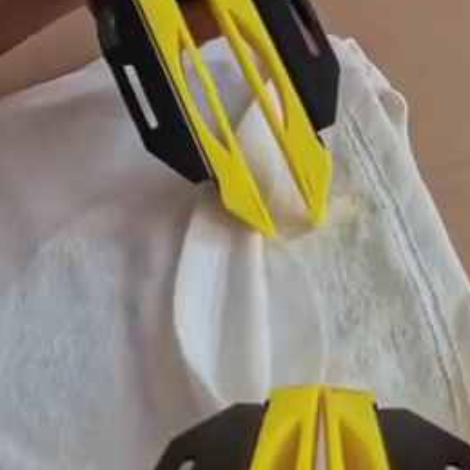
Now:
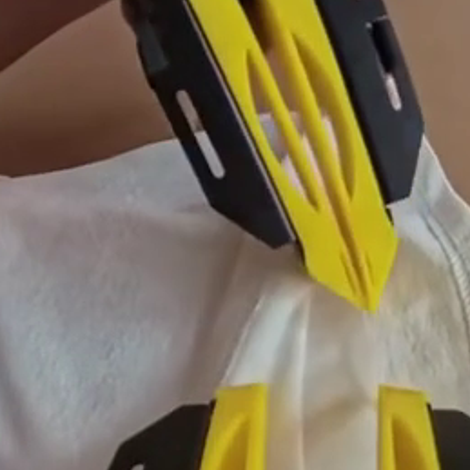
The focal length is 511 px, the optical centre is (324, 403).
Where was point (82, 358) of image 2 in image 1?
[70, 174]
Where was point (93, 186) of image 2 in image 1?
[70, 87]
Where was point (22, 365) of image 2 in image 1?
[25, 193]
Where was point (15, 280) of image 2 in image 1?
[17, 151]
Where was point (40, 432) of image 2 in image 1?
[40, 223]
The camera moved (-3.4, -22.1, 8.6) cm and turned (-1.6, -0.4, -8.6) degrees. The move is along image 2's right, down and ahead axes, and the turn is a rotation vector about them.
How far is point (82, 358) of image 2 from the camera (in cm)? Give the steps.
In image 1: (70, 174)
Lens distortion: too large to triangulate
Depth ~ 31.5 cm
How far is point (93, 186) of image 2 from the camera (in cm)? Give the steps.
In image 1: (70, 87)
Lens distortion: too large to triangulate
Depth ~ 36.2 cm
